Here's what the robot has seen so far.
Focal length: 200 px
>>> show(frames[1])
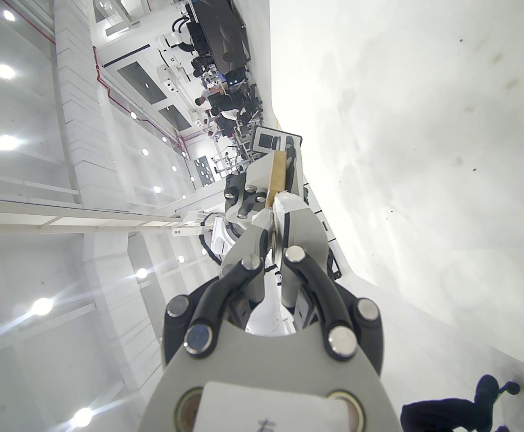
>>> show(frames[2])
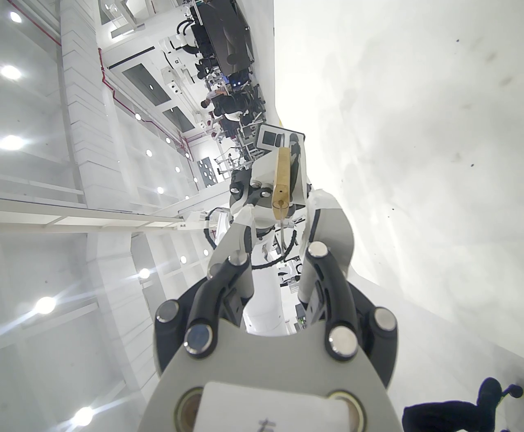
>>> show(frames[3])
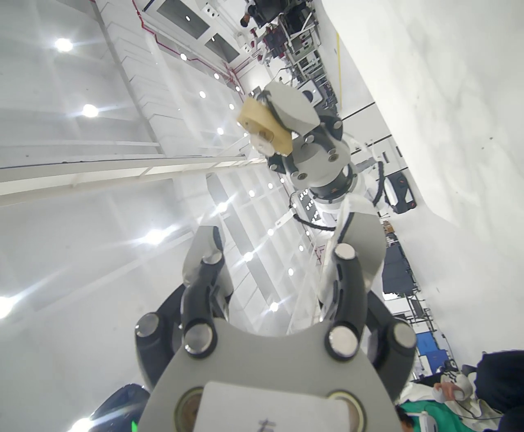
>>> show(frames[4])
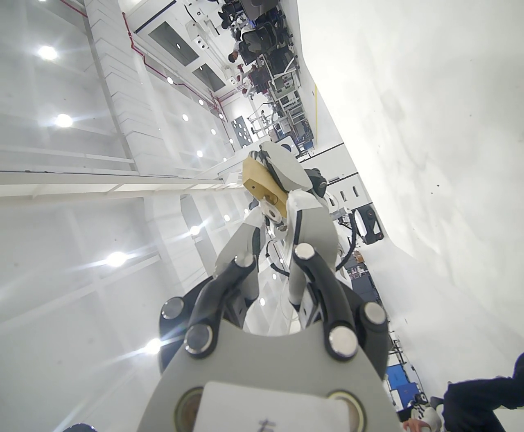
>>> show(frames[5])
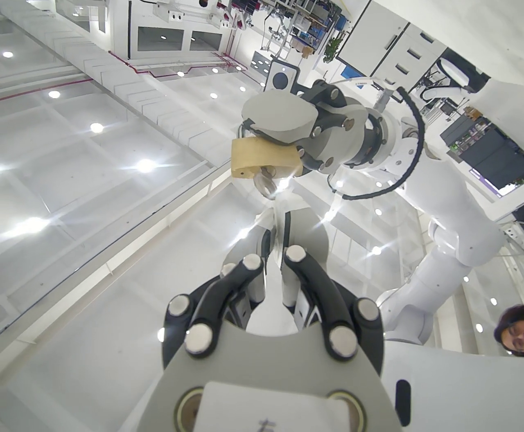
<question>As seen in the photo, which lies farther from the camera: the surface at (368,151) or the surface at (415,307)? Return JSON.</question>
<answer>{"answer": "surface at (415,307)"}</answer>
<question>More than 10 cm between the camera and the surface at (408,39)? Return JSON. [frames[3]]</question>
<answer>{"answer": true}</answer>
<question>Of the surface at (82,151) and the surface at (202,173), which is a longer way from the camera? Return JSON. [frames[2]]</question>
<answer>{"answer": "surface at (202,173)"}</answer>
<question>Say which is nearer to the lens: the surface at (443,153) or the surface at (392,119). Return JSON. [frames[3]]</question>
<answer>{"answer": "surface at (443,153)"}</answer>
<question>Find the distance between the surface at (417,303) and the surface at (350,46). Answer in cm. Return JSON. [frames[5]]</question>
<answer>{"answer_cm": 166.0}</answer>
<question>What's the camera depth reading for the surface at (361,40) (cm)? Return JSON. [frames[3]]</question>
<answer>{"answer_cm": 37.8}</answer>
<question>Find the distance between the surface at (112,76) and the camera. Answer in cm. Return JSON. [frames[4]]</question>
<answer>{"answer_cm": 336.6}</answer>
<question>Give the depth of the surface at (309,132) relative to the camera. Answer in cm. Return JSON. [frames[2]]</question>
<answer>{"answer_cm": 46.3}</answer>
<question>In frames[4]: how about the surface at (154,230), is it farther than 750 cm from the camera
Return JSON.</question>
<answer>{"answer": false}</answer>
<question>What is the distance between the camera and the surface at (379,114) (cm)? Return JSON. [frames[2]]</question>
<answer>{"answer_cm": 22.1}</answer>
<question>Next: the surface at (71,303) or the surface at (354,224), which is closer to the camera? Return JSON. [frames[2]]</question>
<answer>{"answer": "surface at (354,224)"}</answer>
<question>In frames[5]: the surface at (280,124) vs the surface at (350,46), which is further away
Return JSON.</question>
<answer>{"answer": "surface at (350,46)"}</answer>
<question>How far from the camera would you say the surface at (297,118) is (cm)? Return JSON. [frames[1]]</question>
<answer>{"answer_cm": 47.9}</answer>
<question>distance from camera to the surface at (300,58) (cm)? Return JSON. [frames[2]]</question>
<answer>{"answer_cm": 34.9}</answer>
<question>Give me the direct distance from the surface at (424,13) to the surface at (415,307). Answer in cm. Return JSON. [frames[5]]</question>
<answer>{"answer_cm": 62.0}</answer>
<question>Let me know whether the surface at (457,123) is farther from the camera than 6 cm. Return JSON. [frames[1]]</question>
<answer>{"answer": true}</answer>
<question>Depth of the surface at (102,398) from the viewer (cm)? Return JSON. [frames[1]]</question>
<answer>{"answer_cm": 208.7}</answer>
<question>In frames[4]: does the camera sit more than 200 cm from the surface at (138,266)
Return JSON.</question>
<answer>{"answer": true}</answer>
